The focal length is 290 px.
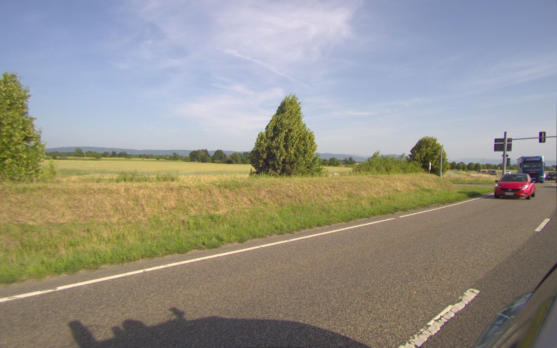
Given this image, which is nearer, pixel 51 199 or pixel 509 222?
pixel 51 199

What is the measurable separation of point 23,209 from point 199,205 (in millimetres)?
3610

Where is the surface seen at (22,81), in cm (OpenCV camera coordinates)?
(-792, -268, 905)

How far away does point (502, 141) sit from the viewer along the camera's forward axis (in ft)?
136

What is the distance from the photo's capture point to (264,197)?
371 inches

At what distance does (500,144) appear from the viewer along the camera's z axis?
41.6m

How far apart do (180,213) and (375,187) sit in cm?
1012

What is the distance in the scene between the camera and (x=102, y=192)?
6.88 metres

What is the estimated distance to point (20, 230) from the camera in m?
5.21

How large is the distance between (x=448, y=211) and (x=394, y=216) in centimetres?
294

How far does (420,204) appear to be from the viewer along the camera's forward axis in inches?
516

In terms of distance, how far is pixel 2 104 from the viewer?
26.0ft

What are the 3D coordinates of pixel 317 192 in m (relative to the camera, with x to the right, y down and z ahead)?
(1.66, 0.81, 11.16)

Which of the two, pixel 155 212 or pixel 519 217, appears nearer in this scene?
pixel 155 212

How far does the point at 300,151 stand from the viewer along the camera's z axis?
58.6ft

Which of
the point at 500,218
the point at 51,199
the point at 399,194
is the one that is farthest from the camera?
the point at 399,194

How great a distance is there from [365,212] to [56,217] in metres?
8.58

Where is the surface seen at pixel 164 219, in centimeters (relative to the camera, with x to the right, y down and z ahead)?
(-264, 112, 693)

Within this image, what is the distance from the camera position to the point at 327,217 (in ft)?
28.4

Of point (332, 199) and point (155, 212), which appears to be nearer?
point (155, 212)

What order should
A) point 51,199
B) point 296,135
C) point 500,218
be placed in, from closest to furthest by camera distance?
point 51,199 < point 500,218 < point 296,135

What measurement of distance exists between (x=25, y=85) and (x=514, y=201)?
841 inches

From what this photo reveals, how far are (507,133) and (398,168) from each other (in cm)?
2966
